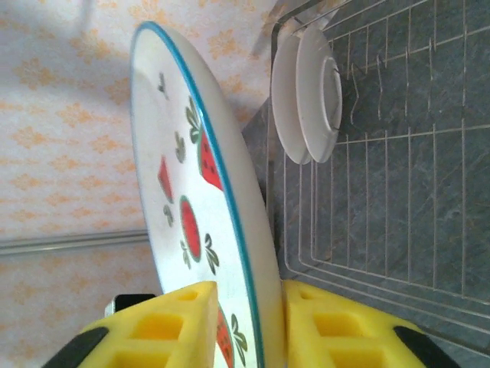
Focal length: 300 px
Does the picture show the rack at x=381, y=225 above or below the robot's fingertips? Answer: In the picture, the rack at x=381, y=225 is above the robot's fingertips.
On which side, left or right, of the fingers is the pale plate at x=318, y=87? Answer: Pretty sure it's right.
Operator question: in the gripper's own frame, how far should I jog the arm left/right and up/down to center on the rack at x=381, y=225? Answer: Shift 0.197 m right and 0.179 m down.
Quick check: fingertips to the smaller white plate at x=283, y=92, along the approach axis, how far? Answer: Roughly 0.313 m.
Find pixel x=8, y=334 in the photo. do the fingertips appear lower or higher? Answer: The fingertips are higher in the photo.
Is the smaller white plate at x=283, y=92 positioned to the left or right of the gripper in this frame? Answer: Right, I think.
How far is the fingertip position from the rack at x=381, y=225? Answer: I'd put it at 0.400 m.
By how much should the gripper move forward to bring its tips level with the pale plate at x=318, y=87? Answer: Close to 0.312 m.
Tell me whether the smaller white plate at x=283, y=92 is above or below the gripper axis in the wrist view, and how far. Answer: I'd say 0.009 m up.
